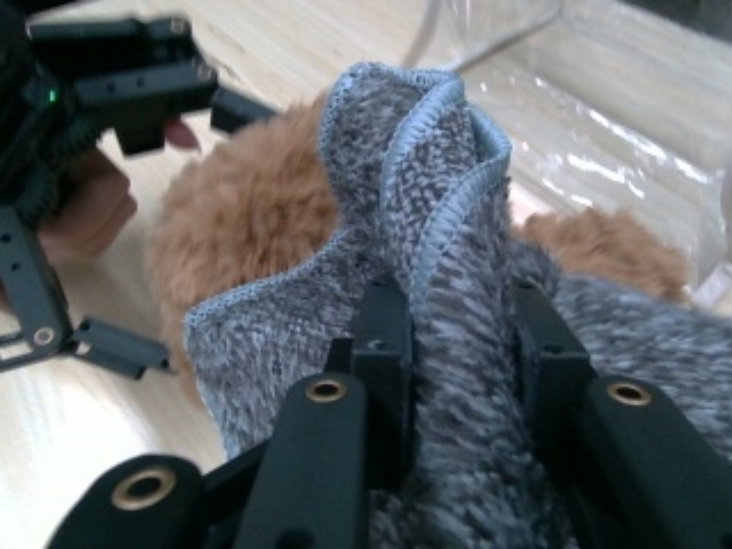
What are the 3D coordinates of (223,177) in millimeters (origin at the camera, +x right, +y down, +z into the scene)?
(-50, -34, 179)

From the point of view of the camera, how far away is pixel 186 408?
0.23 meters

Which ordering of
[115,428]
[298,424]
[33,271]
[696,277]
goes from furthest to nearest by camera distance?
[696,277] > [115,428] > [33,271] > [298,424]

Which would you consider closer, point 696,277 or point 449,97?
point 449,97

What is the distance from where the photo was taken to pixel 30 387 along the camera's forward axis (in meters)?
0.24

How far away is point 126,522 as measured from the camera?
0.05m

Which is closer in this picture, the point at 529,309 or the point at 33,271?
the point at 529,309

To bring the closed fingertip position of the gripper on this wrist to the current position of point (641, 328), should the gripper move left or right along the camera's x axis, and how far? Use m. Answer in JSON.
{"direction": "right", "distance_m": 0.053}

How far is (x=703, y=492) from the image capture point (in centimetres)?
4.9

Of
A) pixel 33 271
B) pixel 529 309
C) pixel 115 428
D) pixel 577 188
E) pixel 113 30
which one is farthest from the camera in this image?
pixel 577 188

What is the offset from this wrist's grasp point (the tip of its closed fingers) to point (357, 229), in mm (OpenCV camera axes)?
(-18, -18, 17)

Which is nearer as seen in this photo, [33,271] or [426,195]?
[426,195]

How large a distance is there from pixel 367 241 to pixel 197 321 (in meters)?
0.05

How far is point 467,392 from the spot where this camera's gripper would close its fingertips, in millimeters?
36

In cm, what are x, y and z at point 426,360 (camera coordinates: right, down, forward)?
(1.0, 1.4, 8.1)

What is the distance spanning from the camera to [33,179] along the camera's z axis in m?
0.18

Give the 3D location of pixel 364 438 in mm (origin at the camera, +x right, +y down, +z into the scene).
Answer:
(0, 20, 61)

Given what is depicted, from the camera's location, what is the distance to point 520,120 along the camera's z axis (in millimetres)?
345

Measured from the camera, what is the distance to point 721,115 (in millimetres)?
339

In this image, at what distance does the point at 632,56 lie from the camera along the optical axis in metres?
0.39

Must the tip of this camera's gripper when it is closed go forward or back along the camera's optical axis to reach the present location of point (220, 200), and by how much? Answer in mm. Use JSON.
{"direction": "forward", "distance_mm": 62}

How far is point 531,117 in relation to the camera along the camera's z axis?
0.35 meters

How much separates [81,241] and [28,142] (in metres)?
0.05

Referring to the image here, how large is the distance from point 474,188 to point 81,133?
159 mm

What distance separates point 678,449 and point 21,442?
0.26m

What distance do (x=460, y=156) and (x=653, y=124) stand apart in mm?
315

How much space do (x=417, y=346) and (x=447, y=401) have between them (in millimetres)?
11
